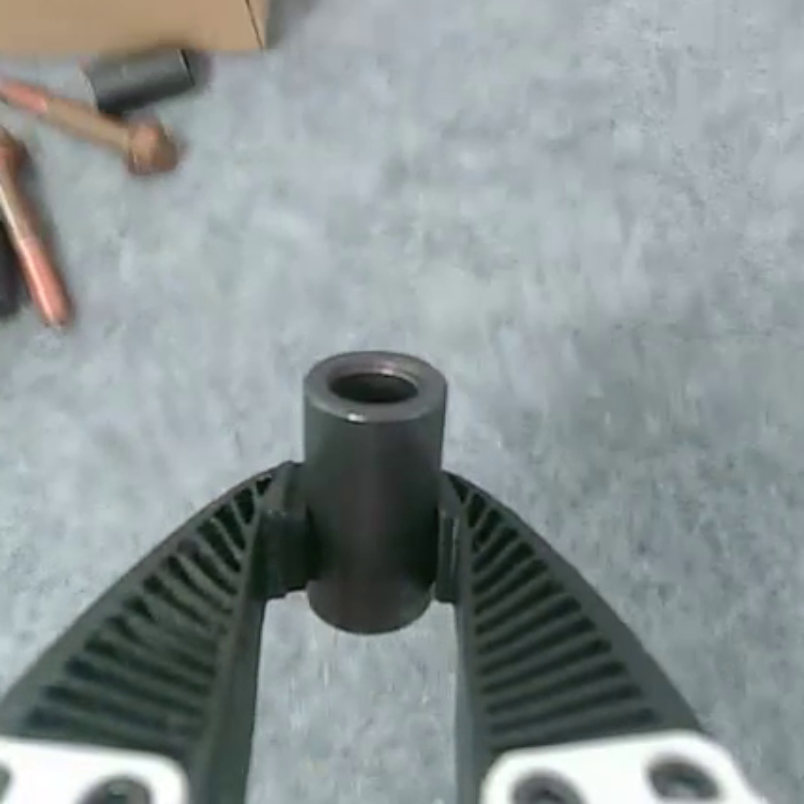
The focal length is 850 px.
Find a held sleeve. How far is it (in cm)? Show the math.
Pixel: (372, 467)
Opposite edges: (304, 493), (438, 493)
Apparent span = 438 - 304 = 134 px
Actual span ≈ 1.9 cm
Depth = focal length · actual span / apparent span = 850 · 1.9 / 134 = 12.1 cm
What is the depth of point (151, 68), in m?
0.30
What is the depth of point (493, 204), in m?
0.29
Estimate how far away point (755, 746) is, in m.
0.23
